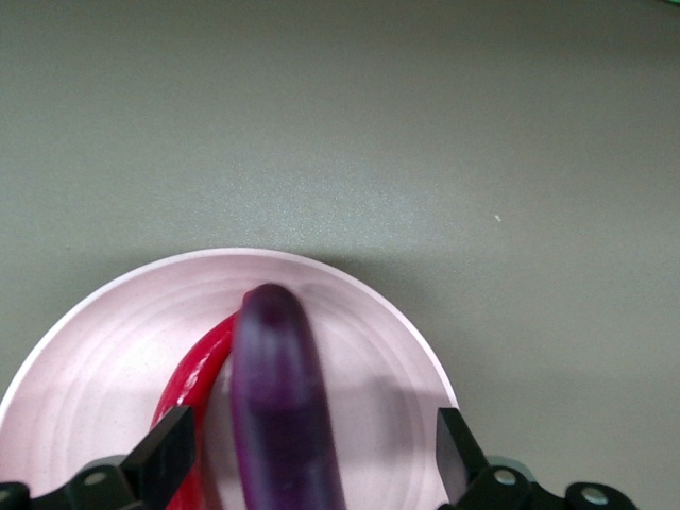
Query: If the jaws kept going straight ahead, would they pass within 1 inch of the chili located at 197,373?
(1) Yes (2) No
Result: 2
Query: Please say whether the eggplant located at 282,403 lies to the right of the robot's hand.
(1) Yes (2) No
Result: 2
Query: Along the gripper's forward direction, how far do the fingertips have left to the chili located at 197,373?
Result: 1.4 centimeters
